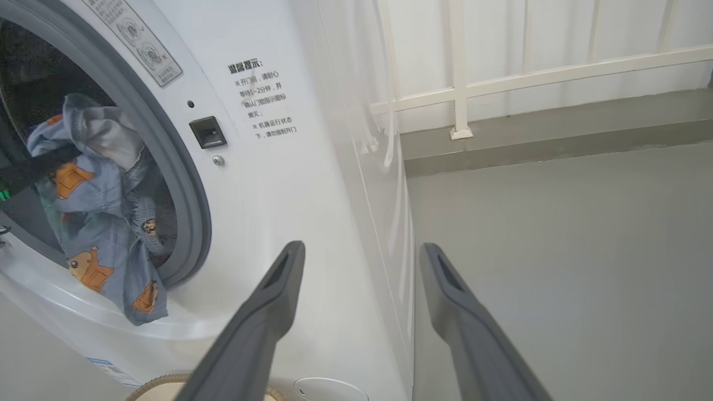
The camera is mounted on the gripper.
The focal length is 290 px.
checking depth order, the white railing at x=460, y=89 or the spot at x=344, y=159 nearer the camera? Reply in plain English.
=> Between the white railing at x=460, y=89 and the spot at x=344, y=159, the one closer to the camera is the spot at x=344, y=159.
Less than 600 mm between the lens and the garment at x=98, y=227?
=> Yes.
Are the camera and the spot at x=343, y=281 separated by more than 300 mm?
=> No.
Depth reading at the spot at x=403, y=32 (millimetres)? Reply in plain English.
=> The distance from the camera to the spot at x=403, y=32 is 838 mm.
